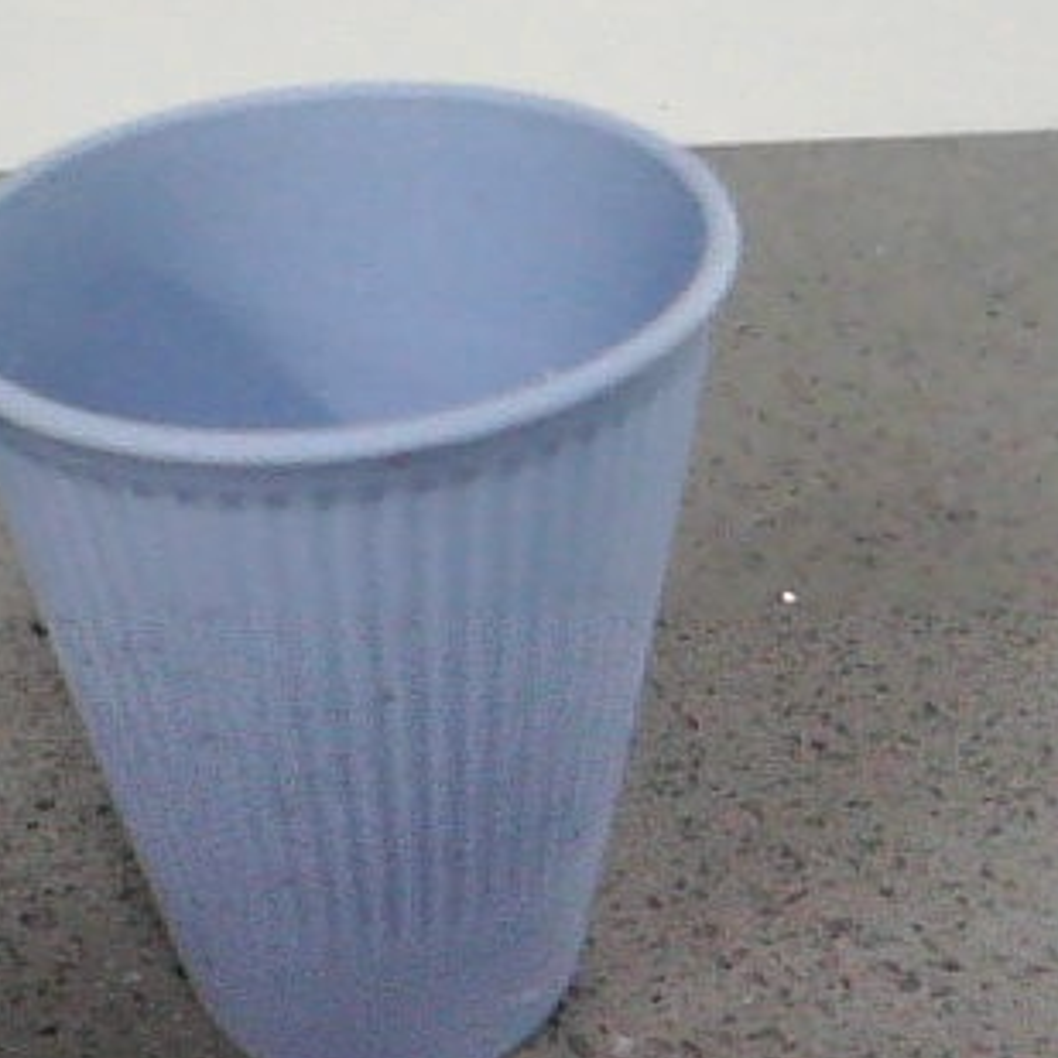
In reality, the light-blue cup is 7.0 centimetres wide.
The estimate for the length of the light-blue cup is 10.6 centimetres.
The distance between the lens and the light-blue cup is 21.5 centimetres.
